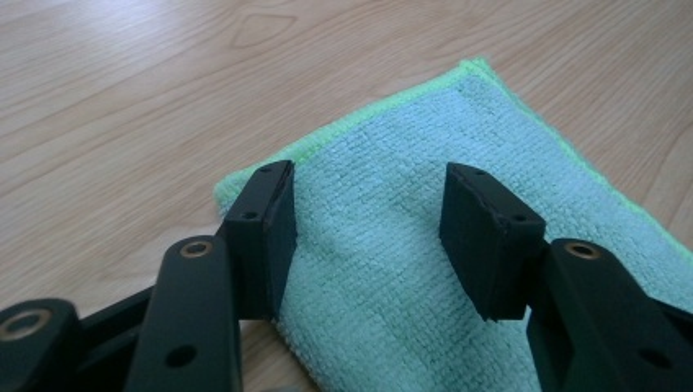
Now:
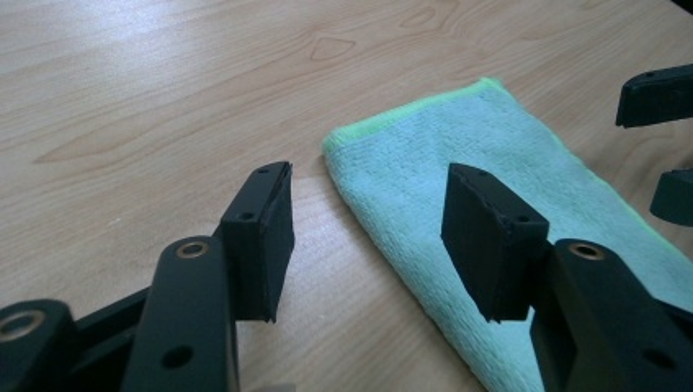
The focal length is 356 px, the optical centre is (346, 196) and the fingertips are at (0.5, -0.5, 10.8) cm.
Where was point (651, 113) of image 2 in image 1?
out of view
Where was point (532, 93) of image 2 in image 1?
[539, 69]
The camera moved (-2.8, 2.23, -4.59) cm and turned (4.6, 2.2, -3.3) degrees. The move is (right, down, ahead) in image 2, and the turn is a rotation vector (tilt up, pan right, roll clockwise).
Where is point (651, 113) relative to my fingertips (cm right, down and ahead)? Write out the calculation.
Same point in image 1: out of view, so can't triangulate
Estimated depth ≈ 16.8 cm
Right of the camera ≈ 14.6 cm
Down from the camera ≈ -4.0 cm
From the fingertips = (right, down, depth) - fingertips = (14.6, -4.0, 16.8) - (0.5, -0.5, 10.8) = (14.1, -3.5, 6.0) cm
Between the fingers? no
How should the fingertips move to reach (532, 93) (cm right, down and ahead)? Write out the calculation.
Same point in image 1: (539, 69)
Lens distortion: small
With the camera's turn undone = (539, 69) rotated by (-4.6, -2.2, 3.3) degrees = (523, 113)
Parallax in y = 113 - 93 = 20 px
Pixels from centre = 113 - 196 = -83 px
Depth = (focal length * move down - pixels from centre * move ahead) / parallax = (356 * 2.23 - (-83) * (-4.59)) / 20 = (793.88 - 380.97) / 20 = 412.91 / 20 = 20.6 cm
Right of the camera = (x - centre x) * depth / focal length = (532 - 346) * 20.6 / 356 = 10.8 cm
Down from the camera = (y - centre y) * depth / focal length = (93 - 196) * 20.6 / 356 = -6.0 cm
From the fingertips = (right, down, depth) - fingertips = (10.8, -6.0, 20.6) - (0.5, -0.5, 10.8) = (10.3, -5.5, 9.8) cm
Between the fingers? no
